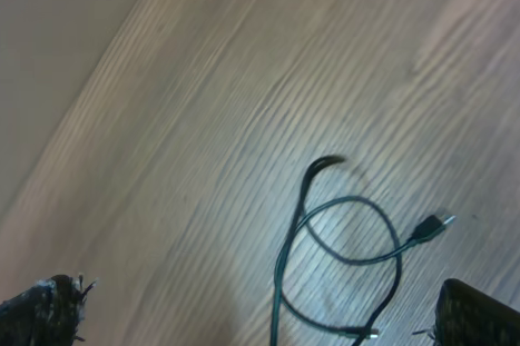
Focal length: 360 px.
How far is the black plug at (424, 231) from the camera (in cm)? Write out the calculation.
Real size ≈ 4.5 cm
Edge pixels: (409, 242), (450, 214)
Size in the image = sqrt((450 - 409)^2 + (242 - 214)^2) = 50 px
Distance from the camera = focal length * real size / size in the image = 360 * 4.5 / 50 = 32.4 cm
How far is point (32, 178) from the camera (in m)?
0.509
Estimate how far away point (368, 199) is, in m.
0.360
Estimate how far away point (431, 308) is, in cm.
32.6
